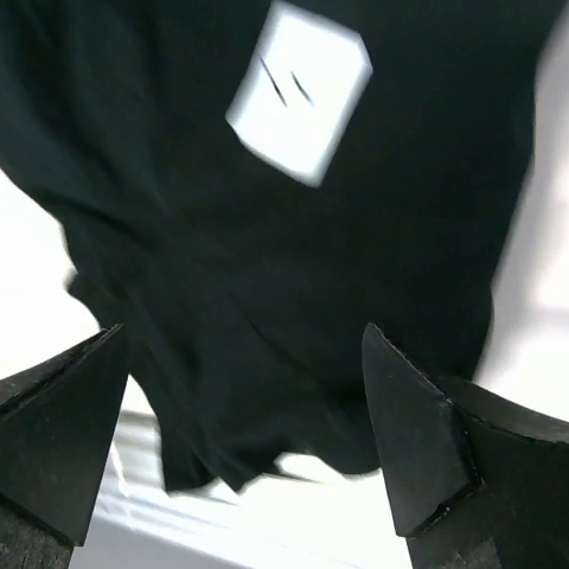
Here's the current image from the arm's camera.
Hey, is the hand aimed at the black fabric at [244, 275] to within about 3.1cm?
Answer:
no
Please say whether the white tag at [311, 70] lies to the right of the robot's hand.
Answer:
yes
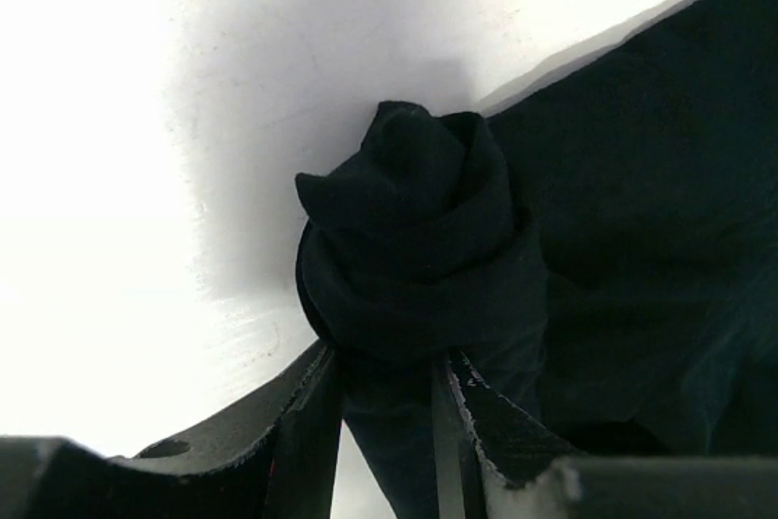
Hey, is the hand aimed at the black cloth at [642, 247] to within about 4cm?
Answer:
no
